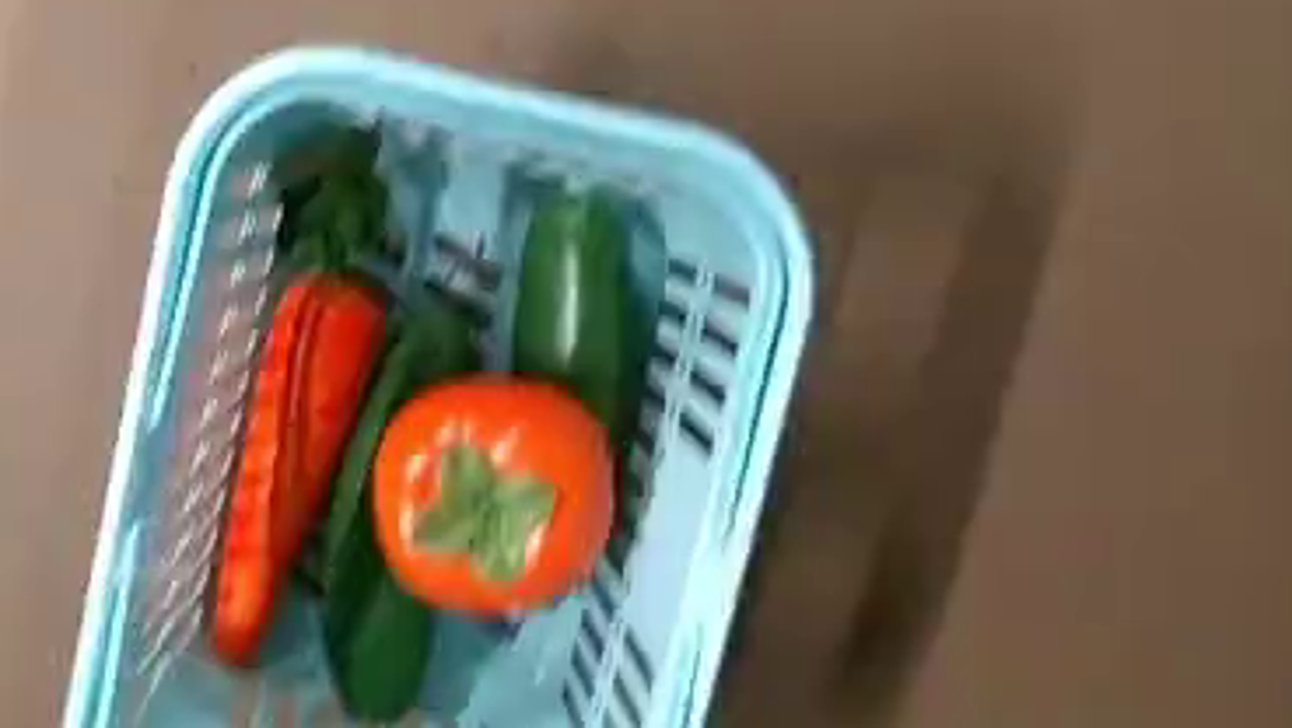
[request] in the image, relative to the tomato located at (495, 491), is the carrot left or right?
[reply] left
[request] is a 2 cm opening between the fingers too small for the carrot?
[reply] yep
